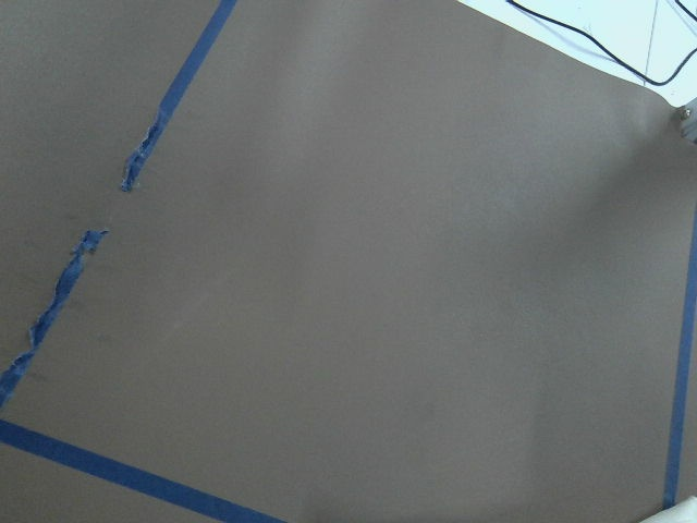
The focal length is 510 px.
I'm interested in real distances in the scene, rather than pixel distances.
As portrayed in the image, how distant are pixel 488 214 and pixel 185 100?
219mm

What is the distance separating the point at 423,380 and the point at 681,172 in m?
0.286

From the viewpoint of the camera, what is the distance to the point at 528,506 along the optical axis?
0.307 meters

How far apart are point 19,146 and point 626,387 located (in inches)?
16.41

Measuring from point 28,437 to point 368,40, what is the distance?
0.333 m

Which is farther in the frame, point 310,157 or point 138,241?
point 310,157

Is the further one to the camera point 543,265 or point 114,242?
point 543,265

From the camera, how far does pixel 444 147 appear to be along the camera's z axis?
0.366 m

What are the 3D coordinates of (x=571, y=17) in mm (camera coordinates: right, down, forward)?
(258, -286, 586)

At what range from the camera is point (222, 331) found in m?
0.295

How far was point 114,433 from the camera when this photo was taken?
0.268 metres

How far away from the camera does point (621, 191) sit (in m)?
0.392

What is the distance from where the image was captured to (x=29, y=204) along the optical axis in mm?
291

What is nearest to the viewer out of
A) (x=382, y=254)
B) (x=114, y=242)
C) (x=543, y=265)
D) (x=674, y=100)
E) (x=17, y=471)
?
(x=17, y=471)

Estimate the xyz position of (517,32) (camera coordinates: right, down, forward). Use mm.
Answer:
(138, -190, 414)

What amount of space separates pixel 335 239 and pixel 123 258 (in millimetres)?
127

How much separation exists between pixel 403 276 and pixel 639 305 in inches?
7.11

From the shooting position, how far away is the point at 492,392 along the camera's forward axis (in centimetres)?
32.2

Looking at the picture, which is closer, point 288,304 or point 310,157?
point 288,304

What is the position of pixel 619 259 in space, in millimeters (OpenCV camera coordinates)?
(199, -3, 374)

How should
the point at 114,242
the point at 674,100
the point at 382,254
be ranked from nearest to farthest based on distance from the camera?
the point at 114,242, the point at 382,254, the point at 674,100

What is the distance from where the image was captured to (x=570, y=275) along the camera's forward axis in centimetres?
36.0

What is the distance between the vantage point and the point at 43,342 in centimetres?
27.2
